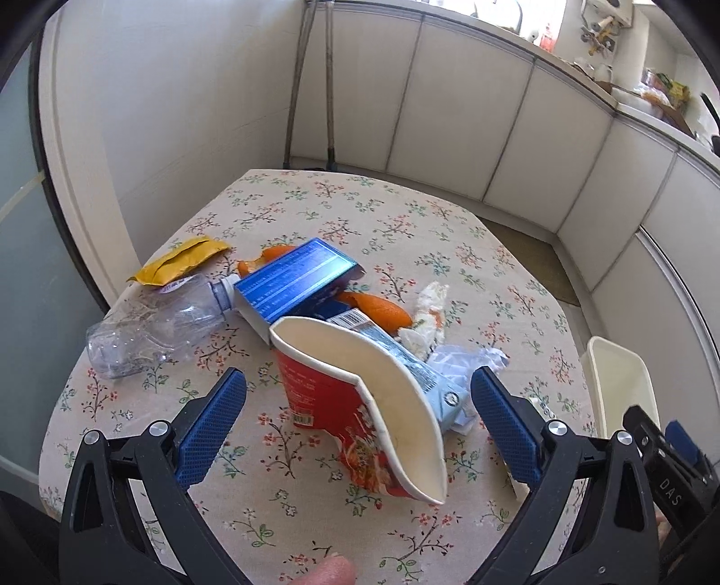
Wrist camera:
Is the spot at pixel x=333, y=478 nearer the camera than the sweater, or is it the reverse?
sweater not visible
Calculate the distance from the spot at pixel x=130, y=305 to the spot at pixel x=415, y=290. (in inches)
13.6 inches
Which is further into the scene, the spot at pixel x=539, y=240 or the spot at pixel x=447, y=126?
the spot at pixel x=539, y=240
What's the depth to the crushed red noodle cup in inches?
6.1 inches
